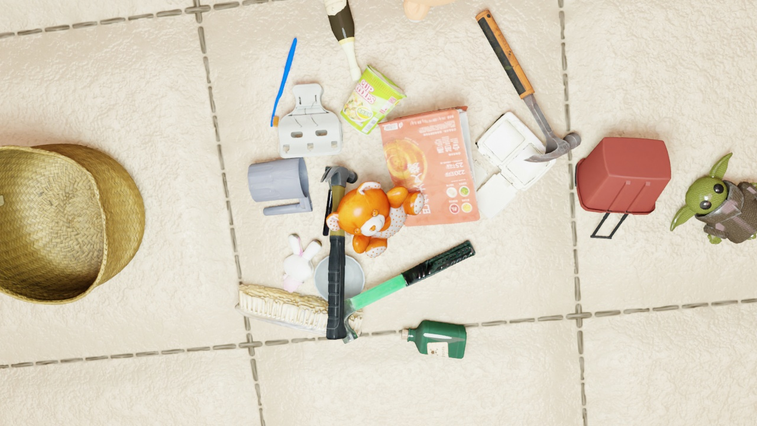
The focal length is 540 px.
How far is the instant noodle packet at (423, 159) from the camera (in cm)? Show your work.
Edges: (423, 112), (437, 224)
Physical size parallel to the image plane ≈ 21.7 cm
Size in the image = √((437 − 423)² + (224 − 112)²) = 113 px
Distance from the camera = focal length × physical size / size in the image = 540 × 21.7 / 113 = 103.7 cm
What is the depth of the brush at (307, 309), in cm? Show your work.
Edges: (238, 295), (361, 326)
Physical size parallel to the image plane ≈ 26.2 cm
Size in the image = √((361 − 238)² + (326 − 295)²) = 127 px
Distance from the camera = focal length × physical size / size in the image = 540 × 26.2 / 127 = 111.4 cm
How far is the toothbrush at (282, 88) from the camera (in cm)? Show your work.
Edges: (294, 37), (272, 127)
Physical size parallel to the image plane ≈ 18.5 cm
Size in the image = √((294 − 272)² + (127 − 37)²) = 93 px
Distance from the camera = focal length × physical size / size in the image = 540 × 18.5 / 93 = 107.4 cm
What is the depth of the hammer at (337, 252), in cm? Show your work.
Edges: (339, 165), (327, 339)
Physical size parallel to the image plane ≈ 33.3 cm
Size in the image = √((339 − 327)² + (339 − 165)²) = 174 px
Distance from the camera = focal length × physical size / size in the image = 540 × 33.3 / 174 = 103.3 cm
